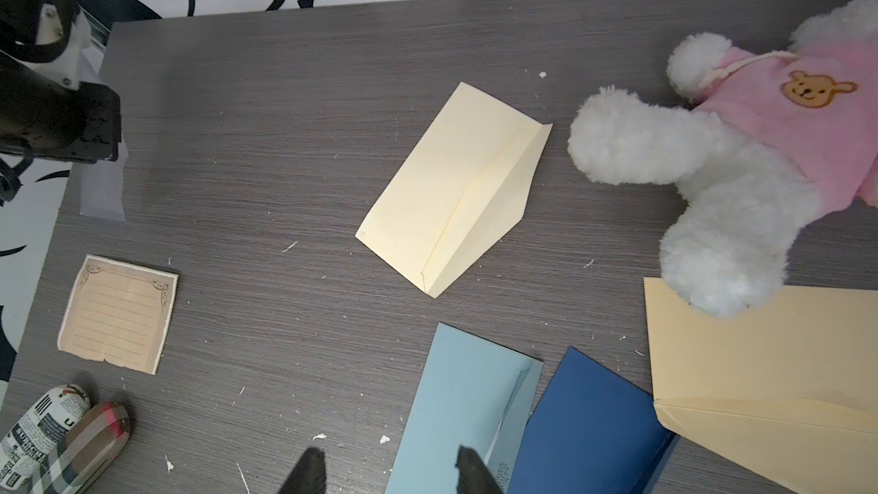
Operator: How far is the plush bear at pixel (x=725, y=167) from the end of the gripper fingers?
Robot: Roughly 33 cm
